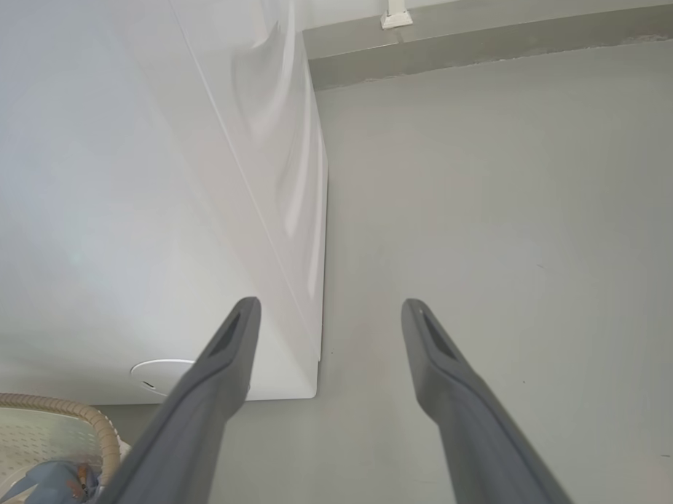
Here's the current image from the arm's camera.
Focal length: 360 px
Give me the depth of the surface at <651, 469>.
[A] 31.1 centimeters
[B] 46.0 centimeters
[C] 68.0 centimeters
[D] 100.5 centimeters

A

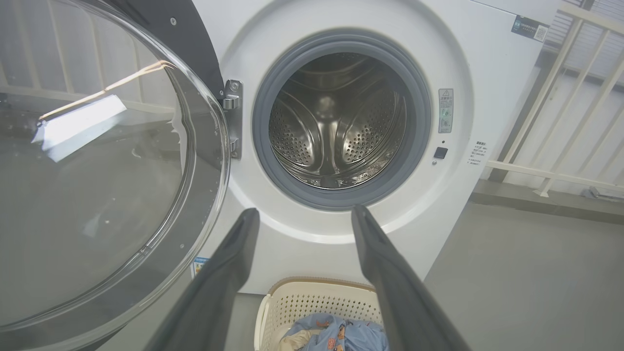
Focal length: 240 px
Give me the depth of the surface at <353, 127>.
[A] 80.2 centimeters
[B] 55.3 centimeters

A

